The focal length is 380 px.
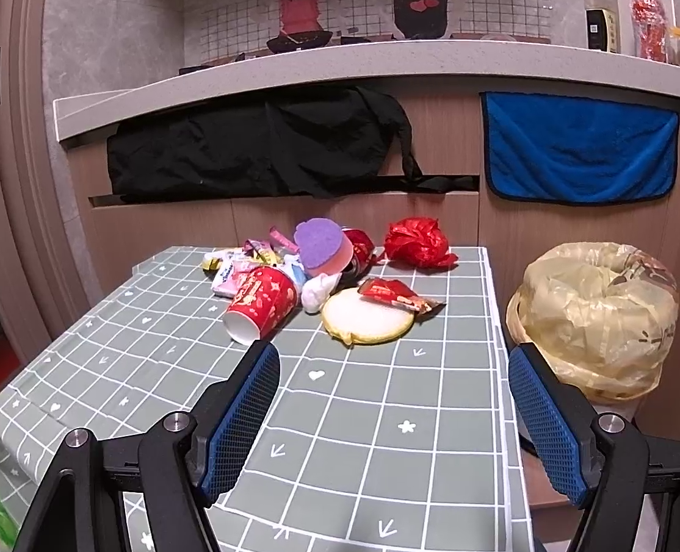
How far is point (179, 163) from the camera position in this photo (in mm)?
636

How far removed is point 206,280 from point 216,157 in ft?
0.70

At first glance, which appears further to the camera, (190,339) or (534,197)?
(534,197)

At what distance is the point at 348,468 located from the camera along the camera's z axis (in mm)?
260

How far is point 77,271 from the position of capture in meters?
0.80

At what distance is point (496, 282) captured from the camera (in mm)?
604

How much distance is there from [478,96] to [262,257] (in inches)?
15.74

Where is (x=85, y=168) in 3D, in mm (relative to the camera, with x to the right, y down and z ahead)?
(-623, -237, 725)

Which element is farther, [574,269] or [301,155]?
[301,155]

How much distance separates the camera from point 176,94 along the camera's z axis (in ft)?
1.86

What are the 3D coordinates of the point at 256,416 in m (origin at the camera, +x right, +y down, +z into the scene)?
(-0.024, 0.039, 0.098)

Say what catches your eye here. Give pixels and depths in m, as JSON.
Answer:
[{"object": "tipped red paper cup", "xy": [260, 302], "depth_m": 0.411}, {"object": "crumpled red bag", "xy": [416, 243], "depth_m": 0.501}, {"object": "red wrapper", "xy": [398, 294], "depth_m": 0.432}, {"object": "purple sponge", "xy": [321, 249], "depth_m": 0.469}, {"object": "yellow round sponge", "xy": [368, 318], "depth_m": 0.415}, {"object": "black cloth", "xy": [264, 150], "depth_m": 0.581}]

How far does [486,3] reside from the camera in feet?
2.66

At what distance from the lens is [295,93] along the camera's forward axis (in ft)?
1.78

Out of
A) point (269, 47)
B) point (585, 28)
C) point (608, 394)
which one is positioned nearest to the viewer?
point (608, 394)

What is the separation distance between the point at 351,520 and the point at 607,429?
8.33 inches

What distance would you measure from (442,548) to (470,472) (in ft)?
0.22

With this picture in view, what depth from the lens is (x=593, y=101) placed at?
0.43m
